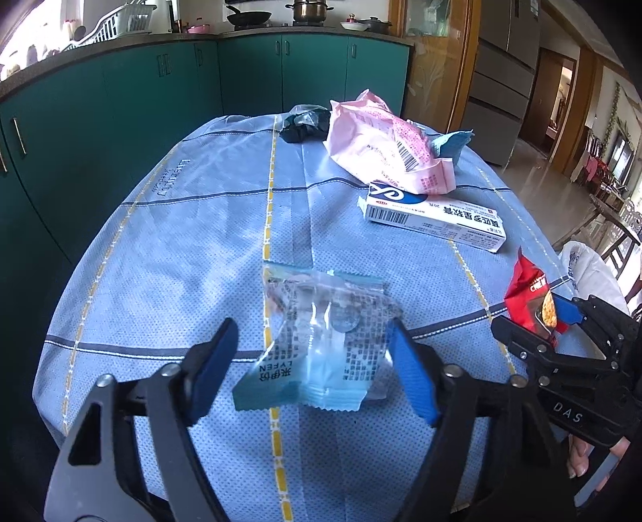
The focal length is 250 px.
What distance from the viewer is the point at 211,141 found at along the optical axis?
31.9cm

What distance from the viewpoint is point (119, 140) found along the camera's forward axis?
1.728 ft

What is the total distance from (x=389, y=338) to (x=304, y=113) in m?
0.310

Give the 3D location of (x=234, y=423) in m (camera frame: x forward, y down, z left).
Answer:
(0.101, 0.084, 0.039)

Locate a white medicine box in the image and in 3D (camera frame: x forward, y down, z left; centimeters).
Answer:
[433, 217], at (18.1, -3.3, -10.0)

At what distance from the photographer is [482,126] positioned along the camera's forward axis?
1296mm

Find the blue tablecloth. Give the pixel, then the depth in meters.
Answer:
(181, 241), 0.186 meters

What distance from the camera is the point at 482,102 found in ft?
3.830

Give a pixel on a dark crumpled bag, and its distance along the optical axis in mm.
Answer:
(305, 123), 300 mm

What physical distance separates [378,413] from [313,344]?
0.185ft

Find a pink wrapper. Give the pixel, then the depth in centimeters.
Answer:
(385, 149), 19.8 centimeters

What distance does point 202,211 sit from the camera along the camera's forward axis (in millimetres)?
213

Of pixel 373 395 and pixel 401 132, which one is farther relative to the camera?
pixel 401 132

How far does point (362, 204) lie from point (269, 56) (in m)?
1.589

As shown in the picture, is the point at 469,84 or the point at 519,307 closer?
the point at 519,307

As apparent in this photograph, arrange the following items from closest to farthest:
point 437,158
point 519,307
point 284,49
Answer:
point 519,307 → point 437,158 → point 284,49

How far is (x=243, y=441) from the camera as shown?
0.312ft

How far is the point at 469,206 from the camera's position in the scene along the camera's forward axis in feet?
0.626

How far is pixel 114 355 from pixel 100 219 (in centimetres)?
62.8

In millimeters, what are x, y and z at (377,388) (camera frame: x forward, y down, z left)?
(110, 67, -34)

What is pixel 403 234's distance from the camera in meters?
0.198
